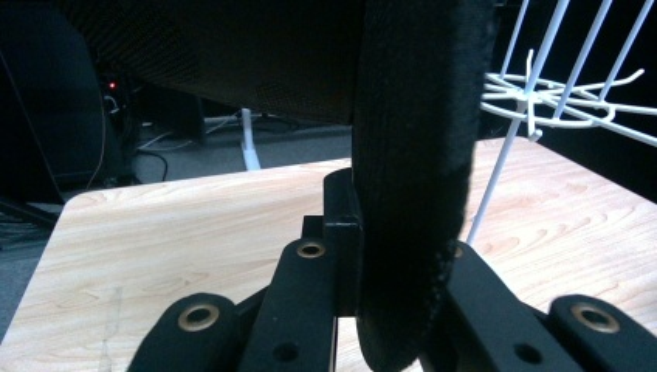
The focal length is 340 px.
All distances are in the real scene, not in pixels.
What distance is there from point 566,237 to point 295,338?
48.2 cm

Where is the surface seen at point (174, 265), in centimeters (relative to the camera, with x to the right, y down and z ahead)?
(-16.0, 8.2, 34.6)

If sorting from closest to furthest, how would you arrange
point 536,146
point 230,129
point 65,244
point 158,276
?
point 158,276 < point 65,244 < point 536,146 < point 230,129

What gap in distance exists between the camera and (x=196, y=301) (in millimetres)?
62

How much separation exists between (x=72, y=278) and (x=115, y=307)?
65 mm

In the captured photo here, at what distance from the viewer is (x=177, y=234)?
0.385m

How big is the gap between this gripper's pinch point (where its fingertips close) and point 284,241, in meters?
0.289

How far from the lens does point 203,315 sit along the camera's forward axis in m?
0.061

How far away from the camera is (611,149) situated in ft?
2.464

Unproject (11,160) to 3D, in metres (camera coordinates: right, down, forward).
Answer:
(-0.866, -0.071, 0.912)

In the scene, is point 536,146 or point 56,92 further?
point 56,92

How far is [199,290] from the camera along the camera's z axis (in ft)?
1.059

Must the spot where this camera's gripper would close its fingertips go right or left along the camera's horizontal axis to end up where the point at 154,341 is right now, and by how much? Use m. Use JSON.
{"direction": "left", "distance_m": 0.038}

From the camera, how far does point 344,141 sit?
191.5 cm

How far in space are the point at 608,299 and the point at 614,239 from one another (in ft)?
0.411

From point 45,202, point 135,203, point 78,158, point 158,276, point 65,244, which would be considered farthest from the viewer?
point 78,158

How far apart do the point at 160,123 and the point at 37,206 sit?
0.690 meters

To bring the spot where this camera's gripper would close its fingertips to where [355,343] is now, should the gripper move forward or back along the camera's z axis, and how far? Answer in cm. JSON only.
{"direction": "forward", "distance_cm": 17.5}

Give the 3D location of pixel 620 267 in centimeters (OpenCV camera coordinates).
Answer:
(33.7, 9.3, 38.5)

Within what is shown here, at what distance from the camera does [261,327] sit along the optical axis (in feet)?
0.180

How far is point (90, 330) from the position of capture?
0.922 ft

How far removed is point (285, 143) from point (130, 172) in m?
0.765

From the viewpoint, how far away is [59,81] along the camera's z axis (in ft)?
3.545

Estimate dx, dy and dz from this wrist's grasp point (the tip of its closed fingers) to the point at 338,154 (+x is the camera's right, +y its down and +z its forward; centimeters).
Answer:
(4.2, -17.3, 167.7)

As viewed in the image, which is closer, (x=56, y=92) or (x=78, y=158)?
(x=56, y=92)

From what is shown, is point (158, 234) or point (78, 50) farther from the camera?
point (78, 50)

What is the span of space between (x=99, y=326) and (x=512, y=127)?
1.215 feet
